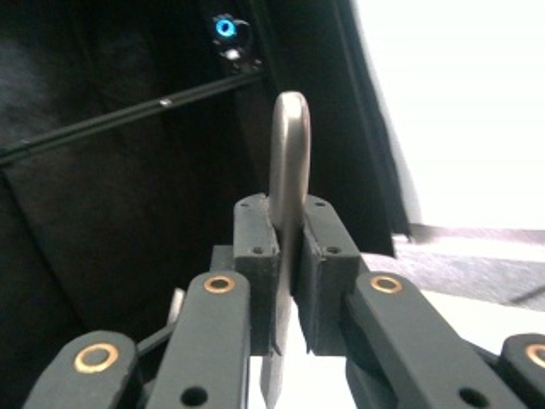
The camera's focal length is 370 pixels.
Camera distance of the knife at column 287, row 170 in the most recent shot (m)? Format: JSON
{"value_m": 0.09}
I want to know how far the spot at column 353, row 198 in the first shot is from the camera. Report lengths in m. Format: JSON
{"value_m": 1.55}
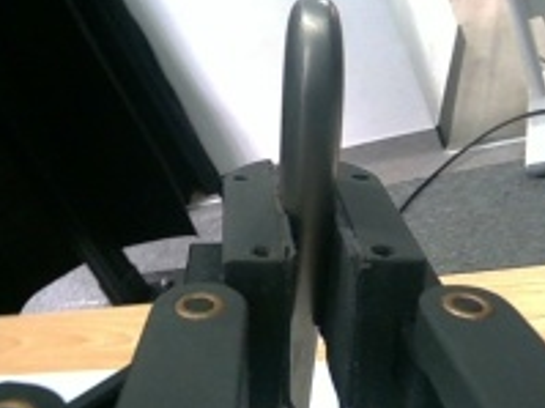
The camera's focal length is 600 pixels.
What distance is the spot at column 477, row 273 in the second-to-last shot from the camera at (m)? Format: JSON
{"value_m": 1.59}
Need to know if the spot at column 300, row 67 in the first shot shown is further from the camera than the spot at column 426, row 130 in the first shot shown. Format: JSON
{"value": false}
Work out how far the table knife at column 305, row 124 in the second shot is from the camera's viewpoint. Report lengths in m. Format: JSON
{"value_m": 0.09}
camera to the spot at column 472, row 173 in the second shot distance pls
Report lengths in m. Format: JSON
{"value_m": 1.57}
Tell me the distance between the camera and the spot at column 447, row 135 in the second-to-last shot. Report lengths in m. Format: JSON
{"value_m": 1.71}
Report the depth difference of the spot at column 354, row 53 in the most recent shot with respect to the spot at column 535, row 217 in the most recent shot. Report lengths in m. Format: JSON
{"value_m": 0.33}
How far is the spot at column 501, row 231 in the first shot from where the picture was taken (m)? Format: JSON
{"value_m": 1.71}
